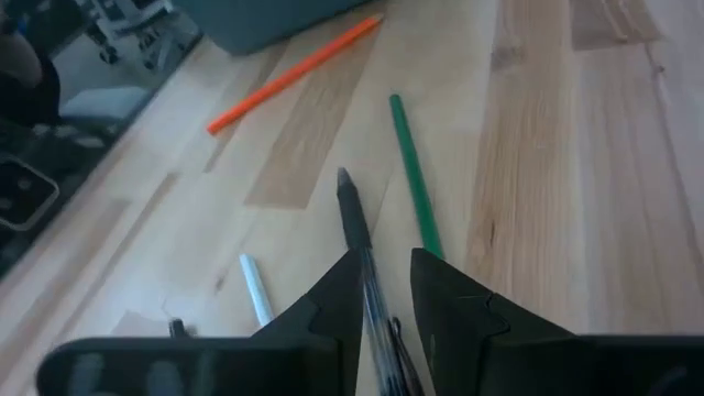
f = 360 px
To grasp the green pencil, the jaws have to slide right.
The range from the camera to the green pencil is 18.0 cm.
